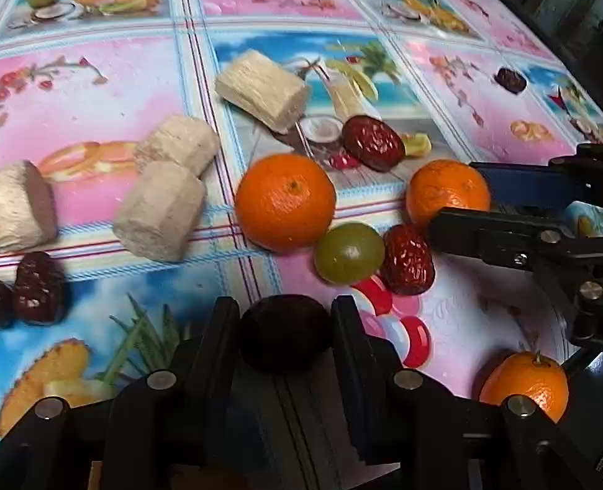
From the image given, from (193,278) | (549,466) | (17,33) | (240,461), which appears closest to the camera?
(549,466)

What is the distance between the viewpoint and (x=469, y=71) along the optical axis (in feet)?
0.878

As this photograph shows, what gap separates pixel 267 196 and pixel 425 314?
0.081 metres

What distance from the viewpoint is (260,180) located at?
0.424 ft

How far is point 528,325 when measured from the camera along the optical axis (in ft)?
0.527

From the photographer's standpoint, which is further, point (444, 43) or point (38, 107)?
point (444, 43)

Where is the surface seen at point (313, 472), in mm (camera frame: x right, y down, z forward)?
(5, 77, 113)

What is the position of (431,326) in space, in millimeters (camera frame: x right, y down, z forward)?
(54, 34, 149)

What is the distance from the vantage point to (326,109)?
196mm

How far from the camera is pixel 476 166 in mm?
160

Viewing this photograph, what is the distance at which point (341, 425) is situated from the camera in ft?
0.403

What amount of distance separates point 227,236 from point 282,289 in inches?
1.16

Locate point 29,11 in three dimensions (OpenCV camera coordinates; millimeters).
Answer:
(-194, -162, 183)

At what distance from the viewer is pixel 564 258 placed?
0.317ft

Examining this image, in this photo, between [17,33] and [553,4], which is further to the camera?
[553,4]

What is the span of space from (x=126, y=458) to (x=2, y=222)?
93 millimetres

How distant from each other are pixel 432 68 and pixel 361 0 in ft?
0.320

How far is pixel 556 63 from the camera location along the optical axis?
0.359m

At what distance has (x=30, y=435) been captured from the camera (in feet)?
0.180

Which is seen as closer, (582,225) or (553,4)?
(582,225)

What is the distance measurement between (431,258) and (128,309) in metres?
0.117

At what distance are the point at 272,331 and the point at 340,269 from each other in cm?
3.8

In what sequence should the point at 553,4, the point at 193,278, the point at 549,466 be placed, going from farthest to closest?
the point at 553,4
the point at 193,278
the point at 549,466
